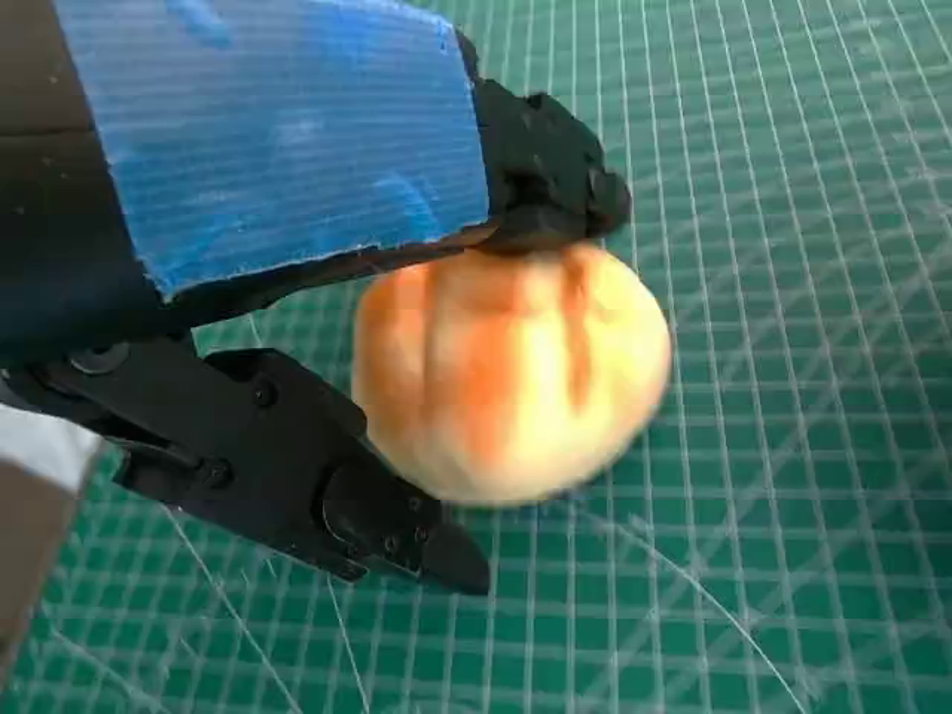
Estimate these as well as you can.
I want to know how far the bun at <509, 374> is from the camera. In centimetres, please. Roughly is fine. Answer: Roughly 12cm.
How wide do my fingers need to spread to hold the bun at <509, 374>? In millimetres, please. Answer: Roughly 76mm.
